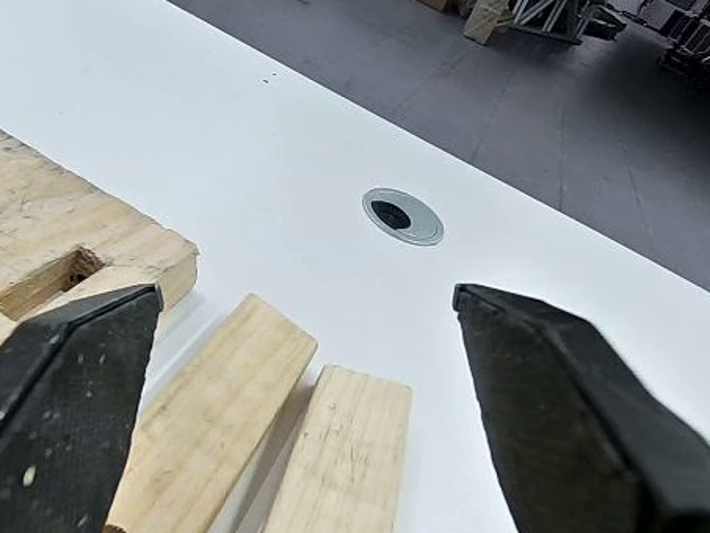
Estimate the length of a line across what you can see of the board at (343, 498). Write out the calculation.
True span ≈ 3.6 cm
Edges: (280, 489), (394, 507)
Span in pixels = √((394 − 280)² + (507 − 489)²) = 115 px
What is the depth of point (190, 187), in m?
0.27
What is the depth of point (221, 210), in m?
0.26
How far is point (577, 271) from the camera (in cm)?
33.9
